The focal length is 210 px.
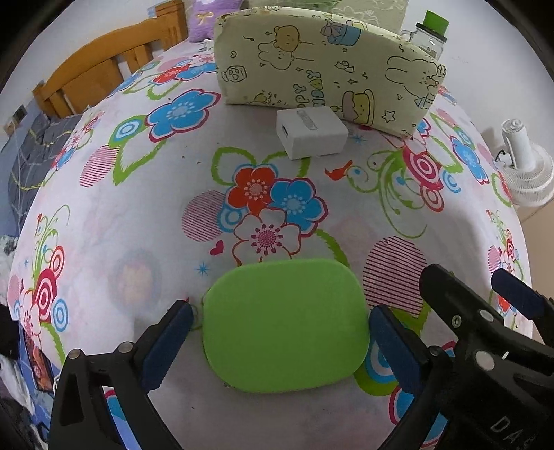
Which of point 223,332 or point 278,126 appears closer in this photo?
point 223,332

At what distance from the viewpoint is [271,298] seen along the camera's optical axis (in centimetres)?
10.9

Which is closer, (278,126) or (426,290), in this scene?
(426,290)

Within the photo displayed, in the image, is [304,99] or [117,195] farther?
[304,99]

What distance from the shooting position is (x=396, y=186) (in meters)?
0.153

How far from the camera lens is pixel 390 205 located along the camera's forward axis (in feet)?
0.477

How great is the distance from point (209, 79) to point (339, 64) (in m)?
0.179

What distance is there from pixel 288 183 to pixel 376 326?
0.353ft

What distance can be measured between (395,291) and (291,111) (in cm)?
15.1

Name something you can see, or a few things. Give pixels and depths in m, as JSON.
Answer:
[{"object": "white charger", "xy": [312, 132], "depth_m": 0.136}, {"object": "cartoon-print storage box", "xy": [322, 69], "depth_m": 0.127}, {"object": "floral tablecloth", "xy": [104, 242], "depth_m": 0.122}]

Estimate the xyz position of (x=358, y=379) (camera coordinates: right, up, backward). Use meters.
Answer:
(0.046, -0.081, -0.100)

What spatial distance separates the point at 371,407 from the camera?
9.3 centimetres

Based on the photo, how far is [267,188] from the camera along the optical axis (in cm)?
14.4

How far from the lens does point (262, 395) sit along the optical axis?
0.315 feet

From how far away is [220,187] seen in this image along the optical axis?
0.142m

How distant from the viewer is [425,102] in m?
0.125

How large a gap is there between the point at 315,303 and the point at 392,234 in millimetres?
77

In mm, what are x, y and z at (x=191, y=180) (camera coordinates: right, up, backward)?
(-65, 46, -144)
